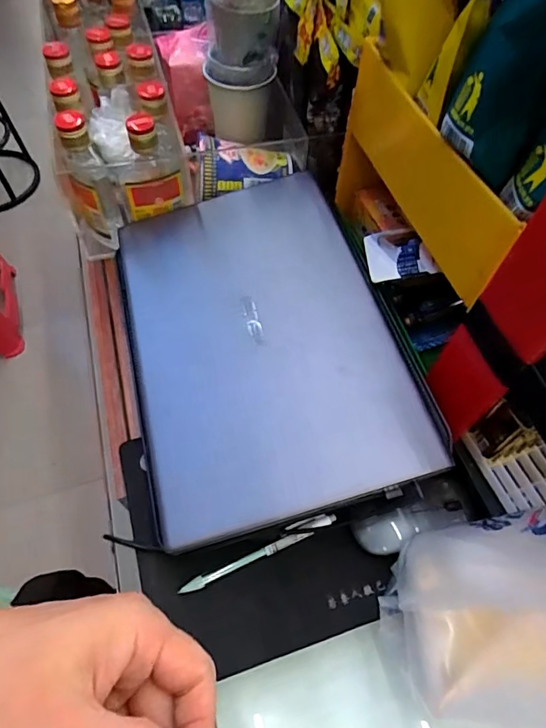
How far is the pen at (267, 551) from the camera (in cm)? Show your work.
Opposite edges: (178, 592), (333, 513)
Real size across the line of sight ~ 14.4 cm
Size in pixels = sqrt((333 - 178)**2 + (592 - 513)**2) = 174 px
Focal length ~ 480 px
Distance from the camera = focal length * real size / size in pixels = 480 * 14.4 / 174 = 39.7 cm
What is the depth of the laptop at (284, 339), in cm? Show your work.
Opposite edges: (215, 198), (311, 514)
Real size across the line of sight ~ 30.4 cm
Size in pixels = sqrt((311 - 215)**2 + (514 - 198)**2) = 330 px
Distance from the camera = focal length * real size / size in pixels = 480 * 30.4 / 330 = 44.2 cm
